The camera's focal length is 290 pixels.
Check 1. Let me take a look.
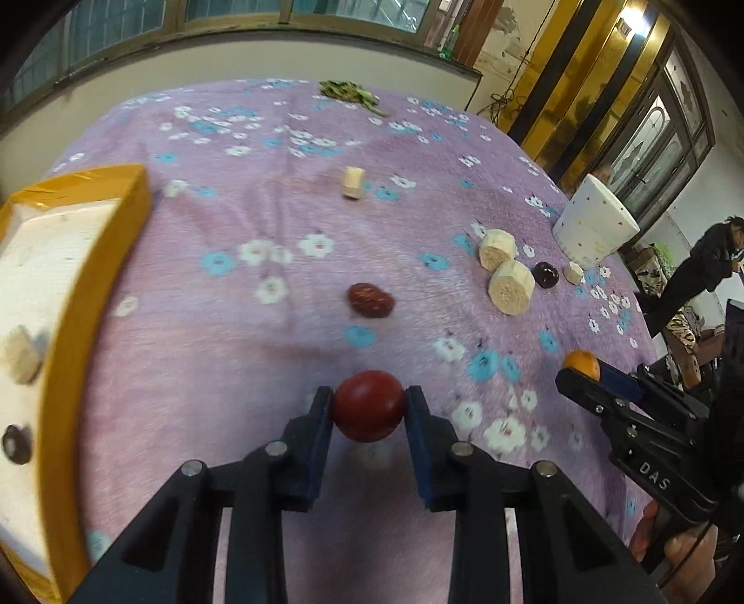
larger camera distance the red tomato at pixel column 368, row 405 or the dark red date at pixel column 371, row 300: dark red date
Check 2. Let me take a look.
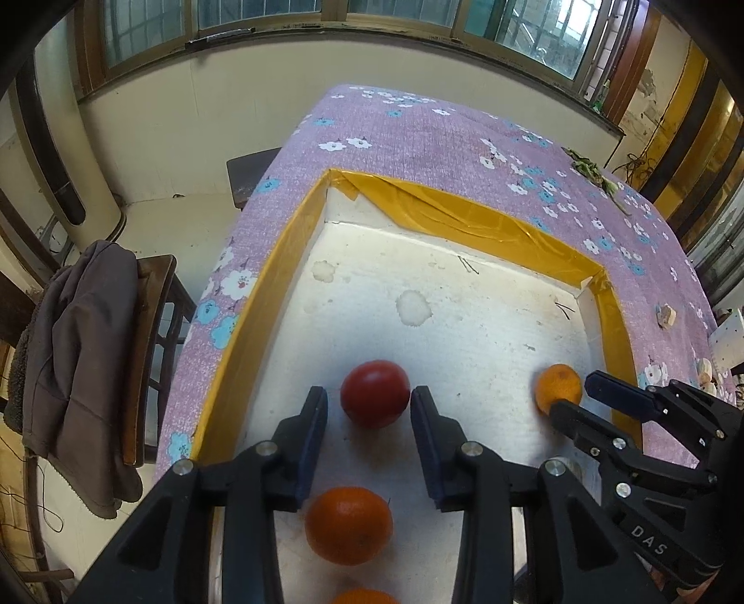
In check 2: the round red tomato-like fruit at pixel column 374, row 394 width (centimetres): 3
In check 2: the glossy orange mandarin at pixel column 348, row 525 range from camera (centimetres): 8
